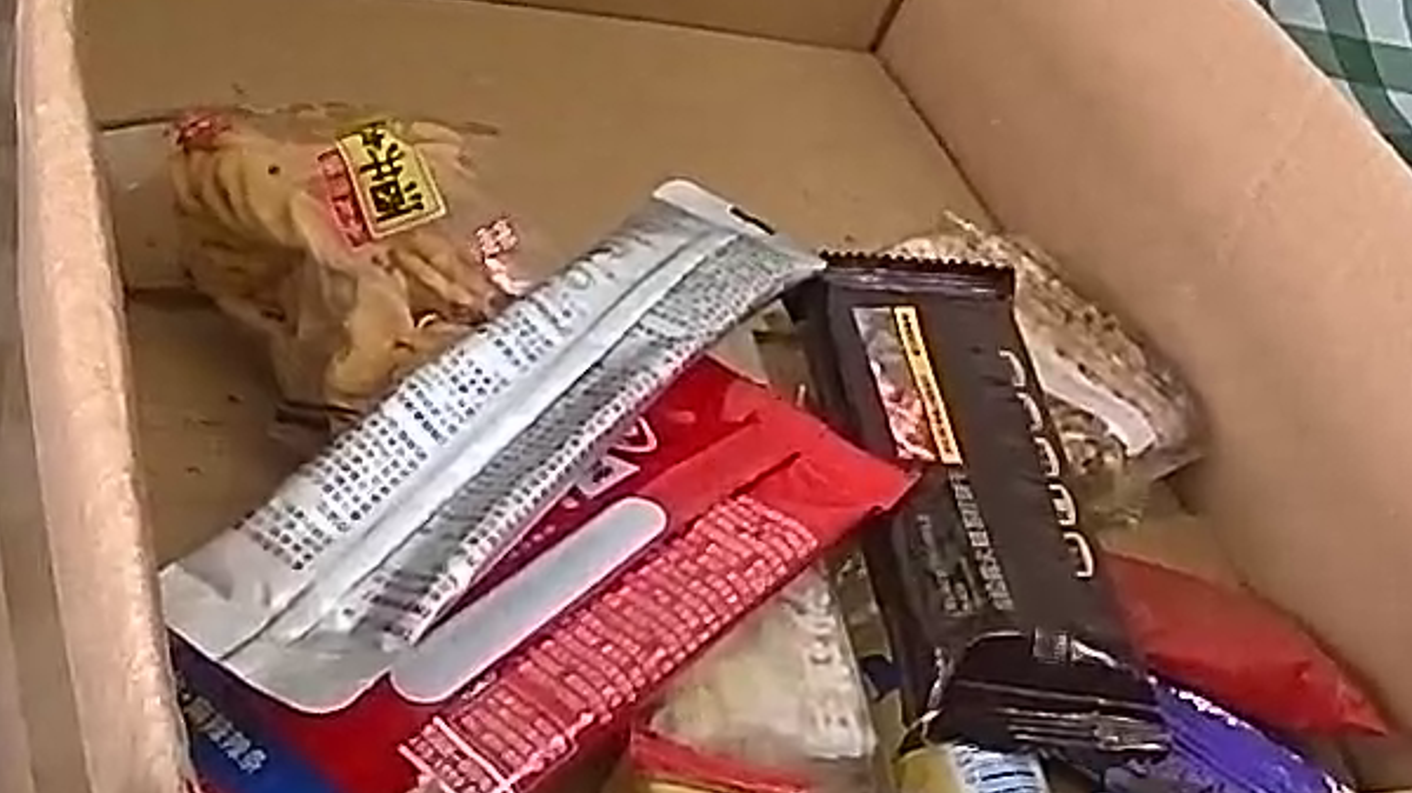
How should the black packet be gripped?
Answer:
Gently, without crushing it
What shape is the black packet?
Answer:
Long and rectangular
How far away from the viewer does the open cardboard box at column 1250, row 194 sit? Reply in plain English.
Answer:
Somewhere near 15.9 in.
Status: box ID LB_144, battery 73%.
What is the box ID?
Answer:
The box ID is LB_144.
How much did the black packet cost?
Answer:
I can't tell its price from the photo.
